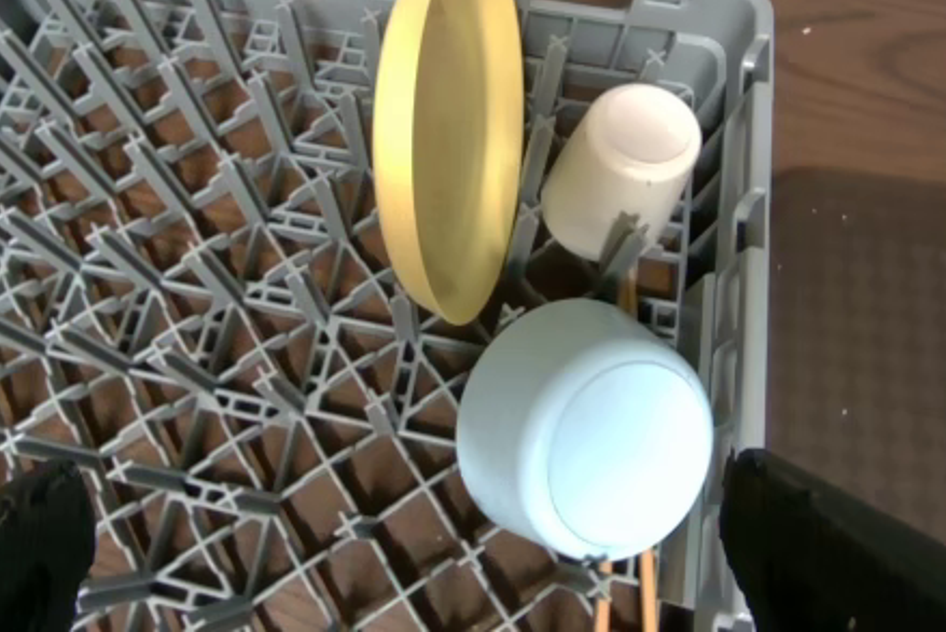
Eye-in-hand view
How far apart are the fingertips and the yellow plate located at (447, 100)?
30 cm
